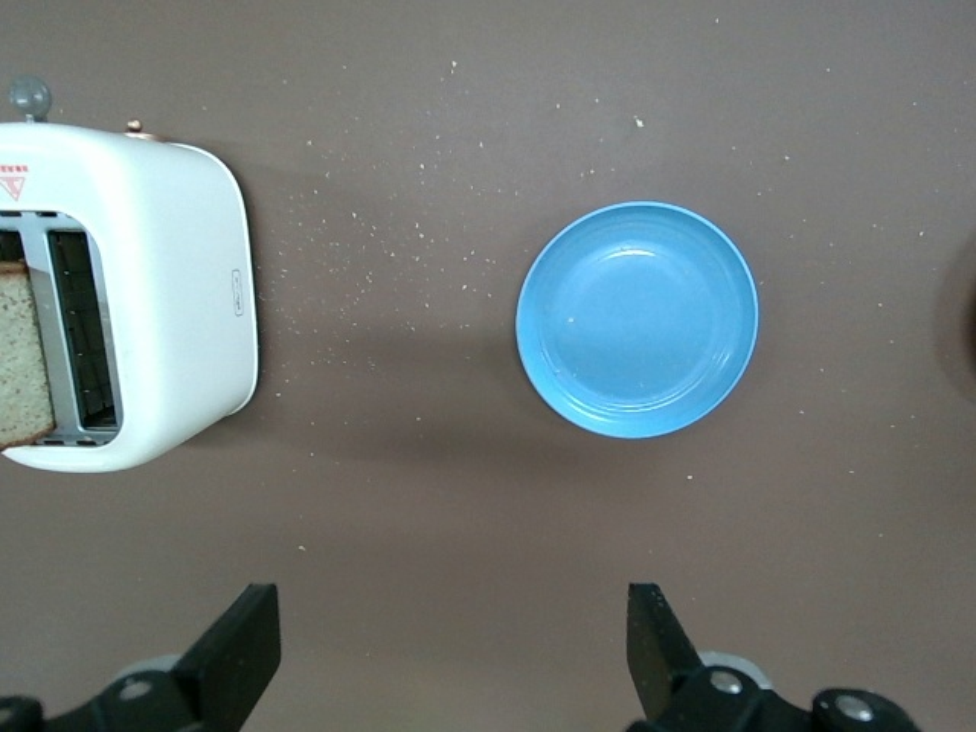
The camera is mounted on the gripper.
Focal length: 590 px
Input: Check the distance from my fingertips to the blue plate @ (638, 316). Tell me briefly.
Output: Approximately 15.0 in.
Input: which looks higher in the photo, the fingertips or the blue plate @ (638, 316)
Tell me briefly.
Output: The blue plate @ (638, 316) is higher in the photo.
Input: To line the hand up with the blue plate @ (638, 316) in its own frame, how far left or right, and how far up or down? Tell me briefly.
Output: The gripper should go 5.2 in right and 3.1 in up.
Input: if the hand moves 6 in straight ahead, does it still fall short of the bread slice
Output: yes
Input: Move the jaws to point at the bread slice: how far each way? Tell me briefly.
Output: 11.0 in left and 1.3 in up.
